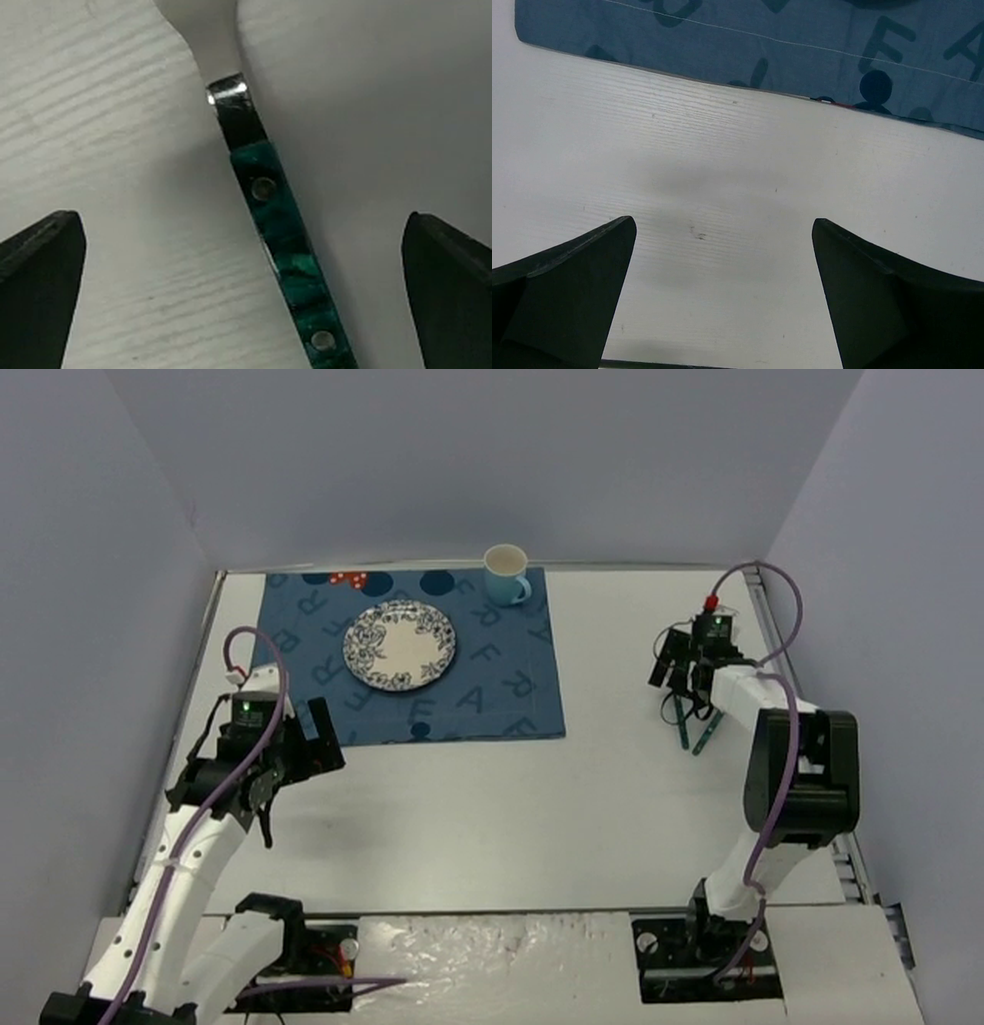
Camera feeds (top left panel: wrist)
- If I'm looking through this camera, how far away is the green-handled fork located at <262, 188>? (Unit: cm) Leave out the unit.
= 17.7
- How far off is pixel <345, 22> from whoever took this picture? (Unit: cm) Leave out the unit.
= 17.4
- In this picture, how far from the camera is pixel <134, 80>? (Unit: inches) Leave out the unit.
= 7.2
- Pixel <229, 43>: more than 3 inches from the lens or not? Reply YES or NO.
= YES
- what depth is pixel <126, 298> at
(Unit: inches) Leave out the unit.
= 7.8
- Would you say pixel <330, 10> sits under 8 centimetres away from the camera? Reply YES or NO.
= NO
